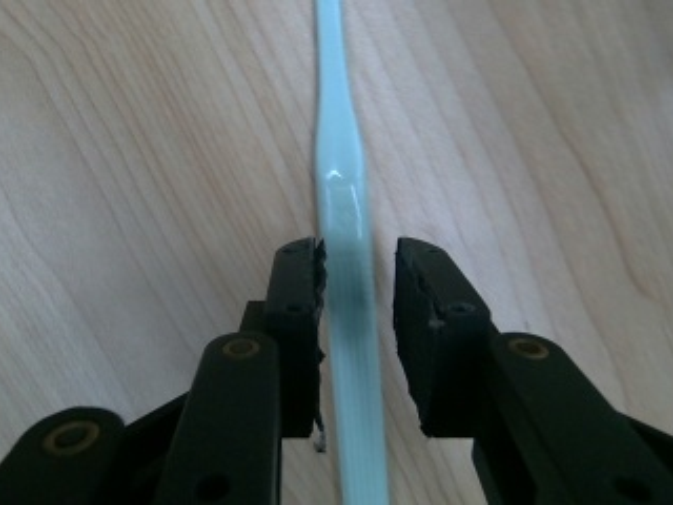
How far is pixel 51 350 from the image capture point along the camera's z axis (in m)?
0.12

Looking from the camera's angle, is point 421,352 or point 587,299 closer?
point 421,352

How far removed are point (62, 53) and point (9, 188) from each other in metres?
0.04

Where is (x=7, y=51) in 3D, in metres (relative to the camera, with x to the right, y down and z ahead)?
(-0.079, -0.048, 0.106)

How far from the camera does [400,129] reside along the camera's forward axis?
0.12 m

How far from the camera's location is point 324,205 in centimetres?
11.6

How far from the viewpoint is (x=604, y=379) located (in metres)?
0.13

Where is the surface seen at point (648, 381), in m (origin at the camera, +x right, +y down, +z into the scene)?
(0.090, 0.037, 0.134)

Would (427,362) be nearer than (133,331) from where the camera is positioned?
Yes

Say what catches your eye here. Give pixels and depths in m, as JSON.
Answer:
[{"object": "toothbrush handle", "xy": [343, 211], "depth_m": 0.113}]

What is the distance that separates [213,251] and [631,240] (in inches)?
4.46

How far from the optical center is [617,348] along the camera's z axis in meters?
0.13

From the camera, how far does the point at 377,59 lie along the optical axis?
114mm

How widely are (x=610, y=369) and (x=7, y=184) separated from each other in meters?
0.17

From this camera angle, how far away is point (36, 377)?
0.12m

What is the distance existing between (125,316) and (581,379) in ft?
0.34

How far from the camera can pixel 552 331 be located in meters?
0.13

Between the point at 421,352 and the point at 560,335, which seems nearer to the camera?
the point at 421,352
